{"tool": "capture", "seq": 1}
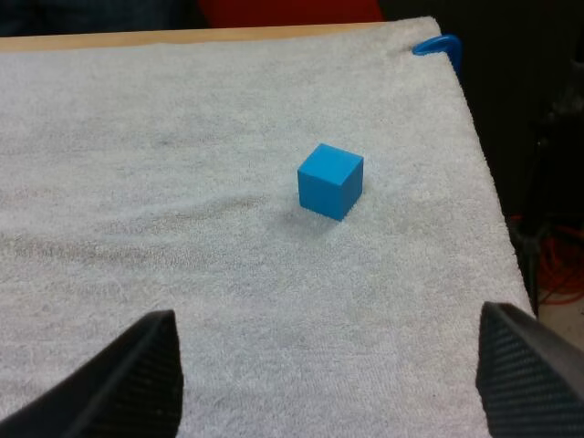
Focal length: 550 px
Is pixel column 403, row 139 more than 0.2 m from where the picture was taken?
yep
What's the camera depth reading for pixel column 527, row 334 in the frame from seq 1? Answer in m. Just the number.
0.096
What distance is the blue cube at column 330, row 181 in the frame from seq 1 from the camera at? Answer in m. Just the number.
0.419
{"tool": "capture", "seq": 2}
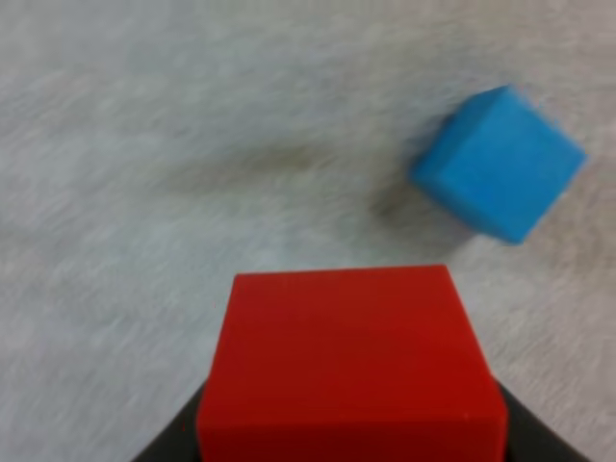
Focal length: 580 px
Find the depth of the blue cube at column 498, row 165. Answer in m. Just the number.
0.198
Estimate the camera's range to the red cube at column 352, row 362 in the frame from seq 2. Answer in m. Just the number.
0.090
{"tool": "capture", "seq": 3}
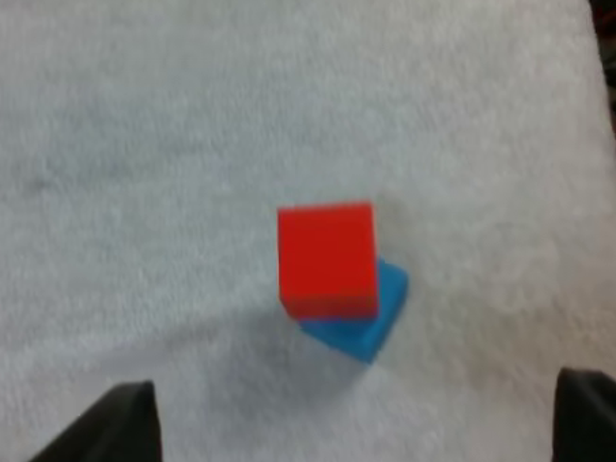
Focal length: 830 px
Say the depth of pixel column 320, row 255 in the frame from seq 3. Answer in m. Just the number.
0.323
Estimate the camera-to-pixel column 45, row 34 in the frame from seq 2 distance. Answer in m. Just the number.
0.209
